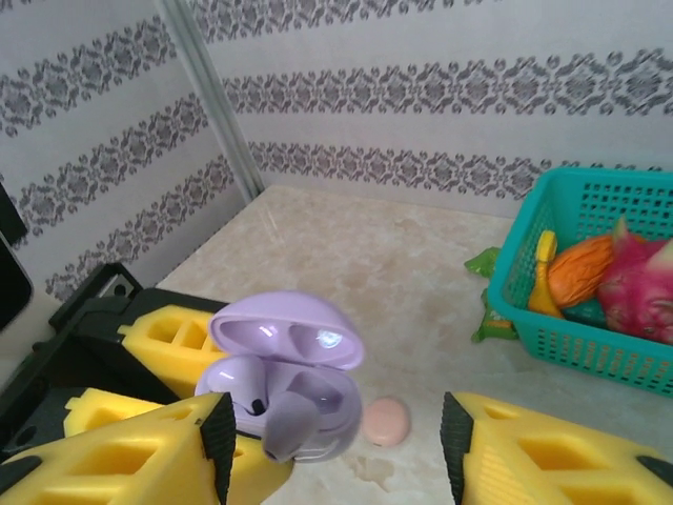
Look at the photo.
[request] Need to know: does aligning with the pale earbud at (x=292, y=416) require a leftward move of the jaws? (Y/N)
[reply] Y
